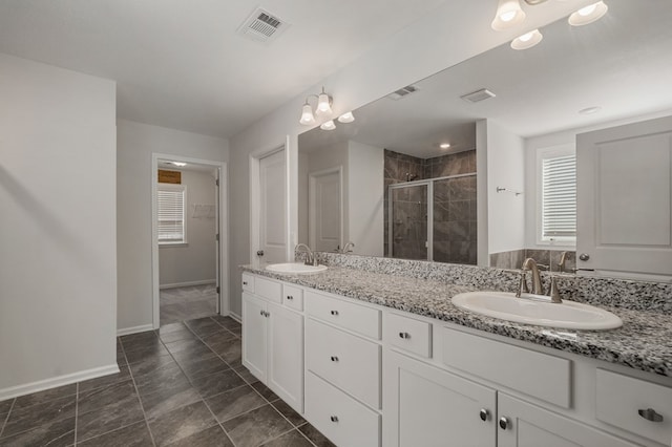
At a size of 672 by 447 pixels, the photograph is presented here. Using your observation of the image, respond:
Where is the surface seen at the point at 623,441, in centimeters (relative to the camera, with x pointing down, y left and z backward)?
(55, -72, -76)

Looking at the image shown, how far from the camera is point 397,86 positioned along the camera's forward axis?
1938mm

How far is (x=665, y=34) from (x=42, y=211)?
11.9 feet

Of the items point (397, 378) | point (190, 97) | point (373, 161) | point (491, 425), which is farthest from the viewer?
point (190, 97)

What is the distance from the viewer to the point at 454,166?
1.75m

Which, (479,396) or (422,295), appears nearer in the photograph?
(479,396)

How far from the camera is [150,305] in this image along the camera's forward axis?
3590mm

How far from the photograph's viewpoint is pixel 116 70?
240 centimetres

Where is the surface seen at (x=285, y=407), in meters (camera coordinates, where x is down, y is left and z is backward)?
(1.23, 0.34, -2.01)

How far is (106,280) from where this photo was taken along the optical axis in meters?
2.52

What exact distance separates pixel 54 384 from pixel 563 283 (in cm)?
342

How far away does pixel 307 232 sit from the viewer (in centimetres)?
279

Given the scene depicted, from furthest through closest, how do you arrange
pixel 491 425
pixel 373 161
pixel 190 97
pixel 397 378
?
pixel 190 97
pixel 373 161
pixel 397 378
pixel 491 425

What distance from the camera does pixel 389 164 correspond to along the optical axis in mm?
2131

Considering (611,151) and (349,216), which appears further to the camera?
(349,216)

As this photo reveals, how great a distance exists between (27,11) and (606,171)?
3.05 metres

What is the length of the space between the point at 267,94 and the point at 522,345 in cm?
278

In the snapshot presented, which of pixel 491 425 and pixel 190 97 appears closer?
pixel 491 425

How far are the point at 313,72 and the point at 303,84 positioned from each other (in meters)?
0.22

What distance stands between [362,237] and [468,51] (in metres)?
1.35

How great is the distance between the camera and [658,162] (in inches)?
40.9

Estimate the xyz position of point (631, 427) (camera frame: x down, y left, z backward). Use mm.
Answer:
(504, -730, -743)

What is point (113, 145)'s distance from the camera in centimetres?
256
